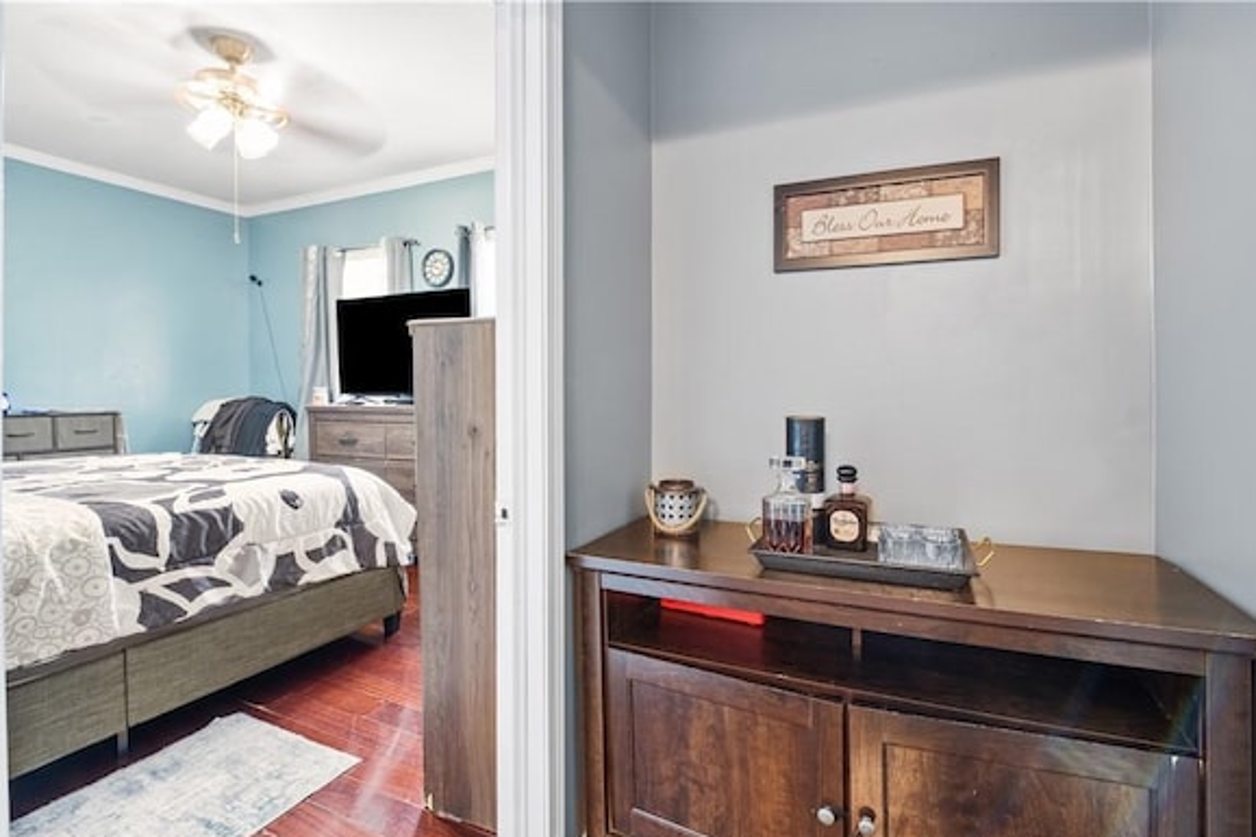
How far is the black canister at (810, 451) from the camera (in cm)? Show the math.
Endpoints: (807, 415), (806, 491)
Physical size ≈ 17.5 cm
Size in pixels = √((807 − 806)² + (491 − 415)²) = 76 px
Focal length ≈ 650 px
Distance = focal length × physical size / size in pixels = 650 × 17.5 / 76 = 149.7 cm
